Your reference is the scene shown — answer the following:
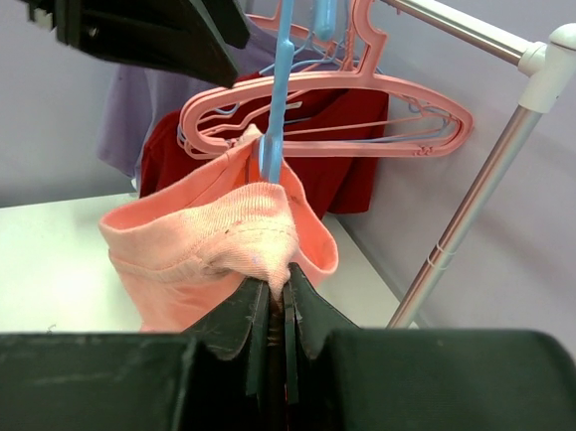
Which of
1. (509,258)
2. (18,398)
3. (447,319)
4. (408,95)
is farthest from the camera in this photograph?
(447,319)

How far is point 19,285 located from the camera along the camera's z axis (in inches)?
22.77

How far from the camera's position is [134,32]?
0.187m

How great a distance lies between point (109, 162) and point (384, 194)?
0.504 m

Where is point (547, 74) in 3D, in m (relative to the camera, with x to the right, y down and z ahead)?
(0.197, -0.107, 0.300)

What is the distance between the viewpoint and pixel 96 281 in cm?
61.5

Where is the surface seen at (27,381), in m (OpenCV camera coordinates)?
(-0.021, 0.013, 0.031)

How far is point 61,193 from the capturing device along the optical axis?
2.471 feet

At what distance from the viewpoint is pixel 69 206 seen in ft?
2.367

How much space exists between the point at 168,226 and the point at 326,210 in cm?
64.6

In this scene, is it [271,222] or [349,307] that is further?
[349,307]

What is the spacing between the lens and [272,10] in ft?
2.174

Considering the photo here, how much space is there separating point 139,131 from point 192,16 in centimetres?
48.0

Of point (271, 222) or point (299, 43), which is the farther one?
point (299, 43)

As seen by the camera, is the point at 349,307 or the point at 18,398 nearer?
the point at 18,398

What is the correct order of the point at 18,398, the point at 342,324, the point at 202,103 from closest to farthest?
the point at 18,398, the point at 342,324, the point at 202,103

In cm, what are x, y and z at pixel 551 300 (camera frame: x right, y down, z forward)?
(34.9, 11.3, 52.4)

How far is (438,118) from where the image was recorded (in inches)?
23.78

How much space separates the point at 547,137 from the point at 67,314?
700mm

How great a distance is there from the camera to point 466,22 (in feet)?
1.142

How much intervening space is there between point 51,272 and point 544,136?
2.416 ft

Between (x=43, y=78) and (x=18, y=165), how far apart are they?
0.568 feet

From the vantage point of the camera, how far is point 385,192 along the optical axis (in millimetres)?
773
